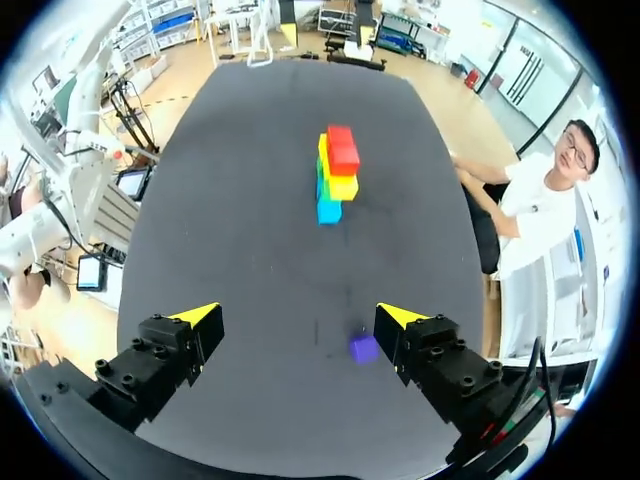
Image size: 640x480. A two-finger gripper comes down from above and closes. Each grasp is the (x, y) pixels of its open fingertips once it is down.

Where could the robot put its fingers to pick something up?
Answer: [[310, 163], [363, 160]]

